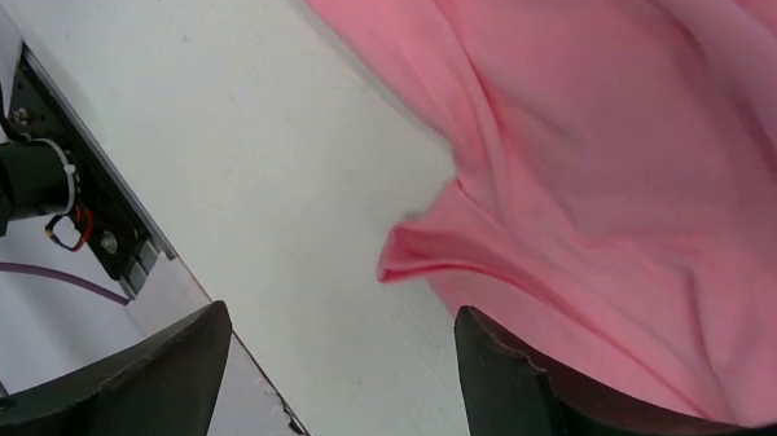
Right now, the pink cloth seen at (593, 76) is 14.8 cm from the gripper tips.
